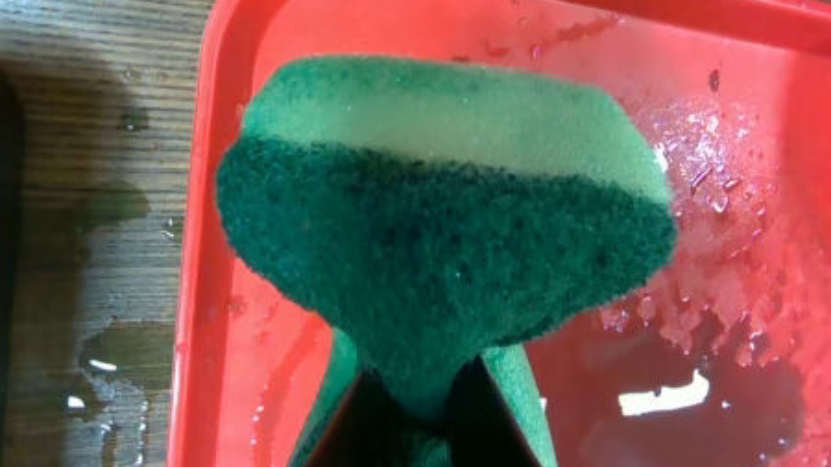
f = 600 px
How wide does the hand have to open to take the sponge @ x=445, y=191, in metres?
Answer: Best guess: 0.048 m.
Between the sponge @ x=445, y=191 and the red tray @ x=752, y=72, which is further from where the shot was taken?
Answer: The red tray is the more distant one.
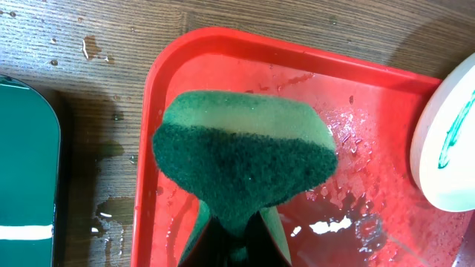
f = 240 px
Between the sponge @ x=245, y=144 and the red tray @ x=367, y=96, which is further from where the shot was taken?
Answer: The red tray is the more distant one.
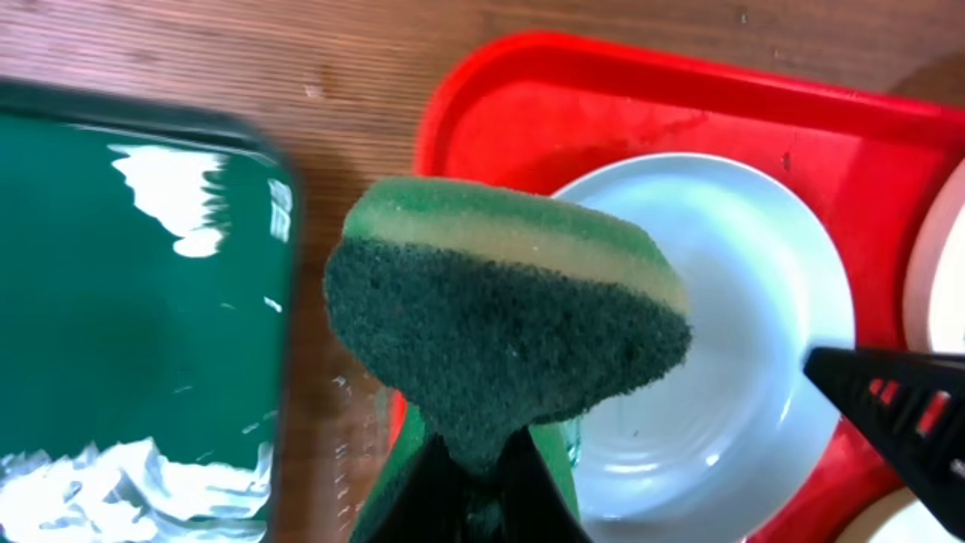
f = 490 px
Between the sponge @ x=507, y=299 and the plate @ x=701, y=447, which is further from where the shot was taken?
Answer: The plate is the more distant one.
